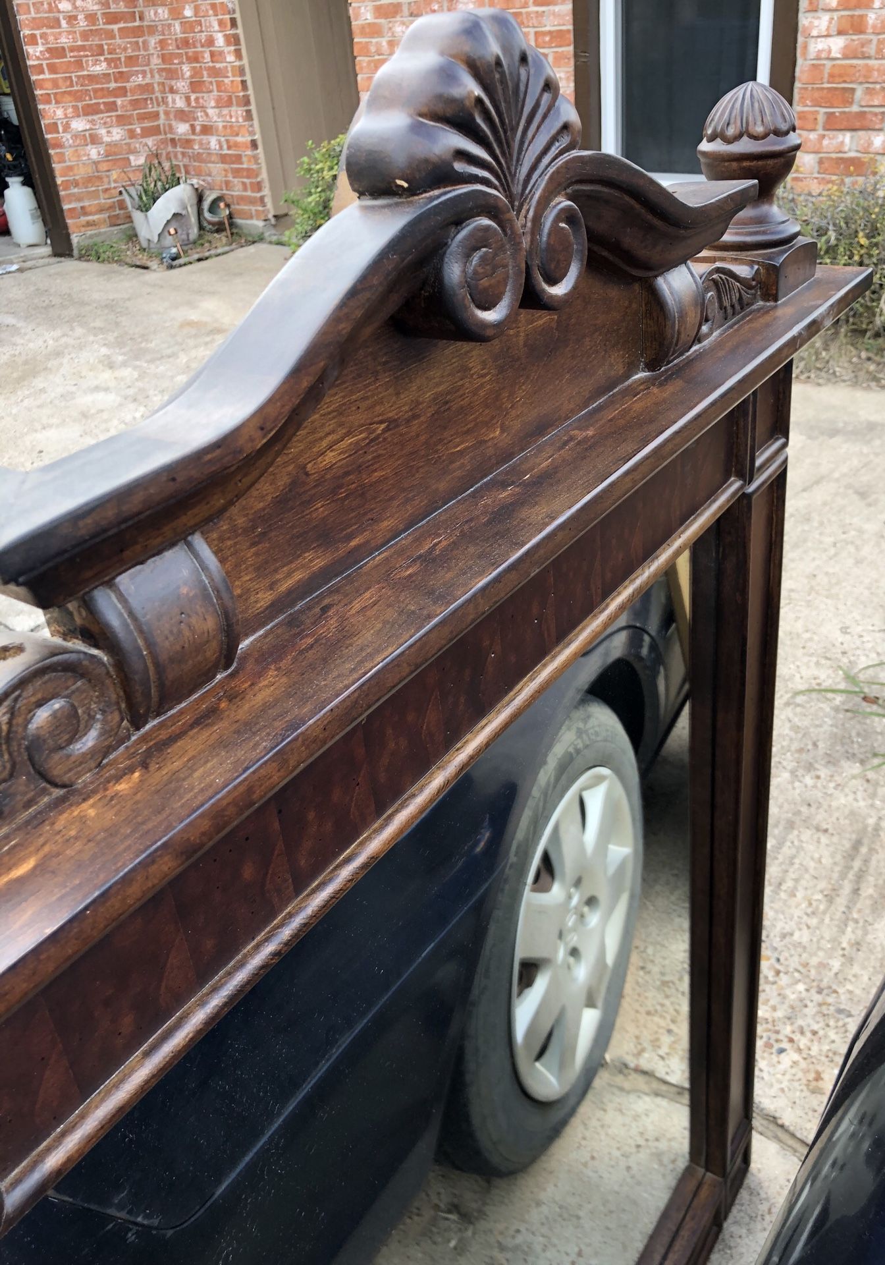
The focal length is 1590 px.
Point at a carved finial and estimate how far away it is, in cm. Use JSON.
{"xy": [752, 156], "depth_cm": 147.7}
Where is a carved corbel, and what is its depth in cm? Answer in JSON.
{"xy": [162, 628], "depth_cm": 97.4}
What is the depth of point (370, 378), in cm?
108.6
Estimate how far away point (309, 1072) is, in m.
1.393
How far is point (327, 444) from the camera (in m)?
1.072
